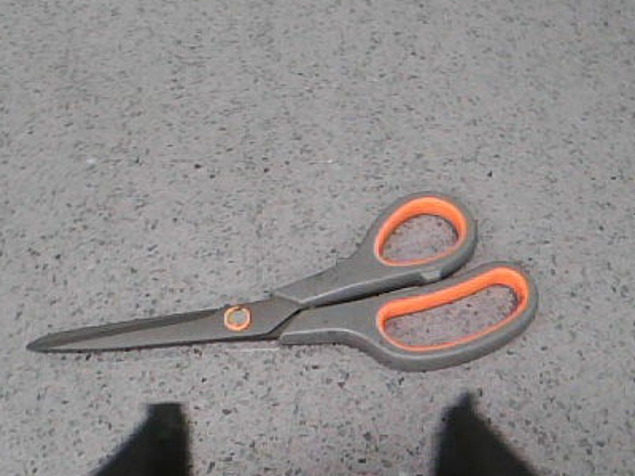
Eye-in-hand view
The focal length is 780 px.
[INFO] fingertips to the scissors along approach axis: 185 millimetres
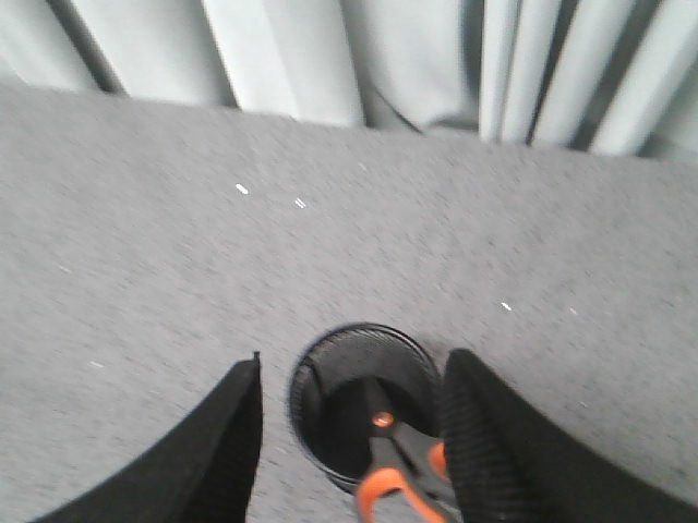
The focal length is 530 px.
[INFO] fingertips to the scissors along approach axis: 114 millimetres
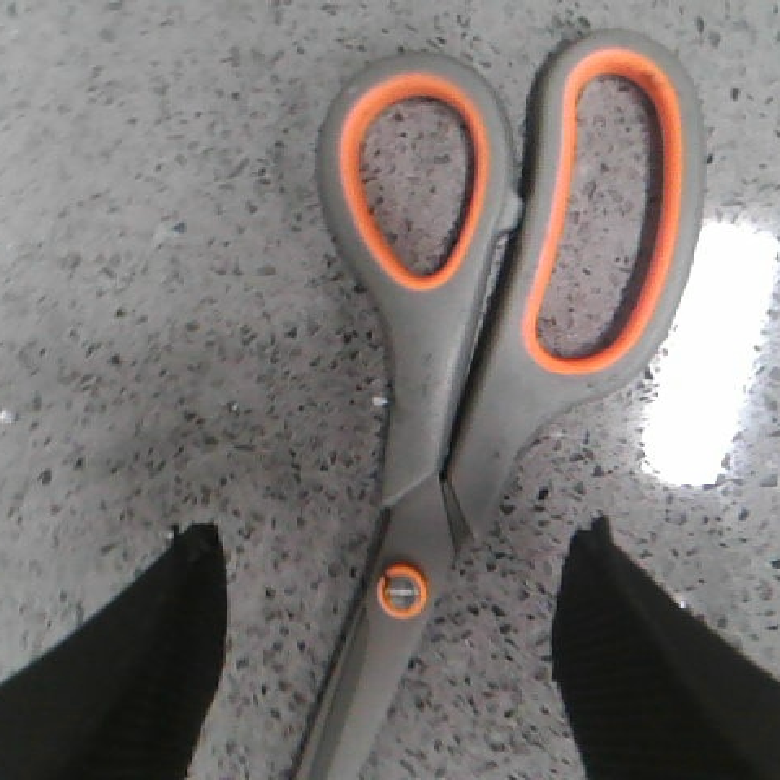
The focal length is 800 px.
[INFO] fingertips to the scissors along approach axis: 56 millimetres
